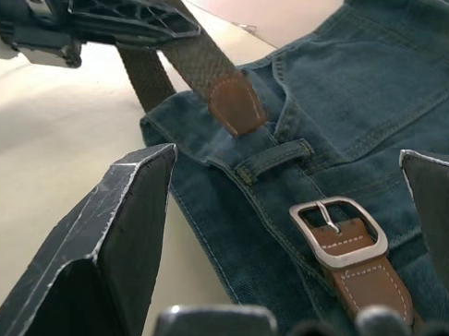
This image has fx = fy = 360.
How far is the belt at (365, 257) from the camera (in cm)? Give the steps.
Actual size ≈ 3.3 cm
Edges: (329, 279), (387, 245)
Size in the image = √((387 - 329)² + (279 - 245)²) = 67 px
Depth = focal length · actual size / size in the image = 360 · 3.3 / 67 = 17.7 cm
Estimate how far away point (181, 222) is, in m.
0.219
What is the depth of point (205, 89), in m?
0.222
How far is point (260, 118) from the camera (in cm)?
23.2
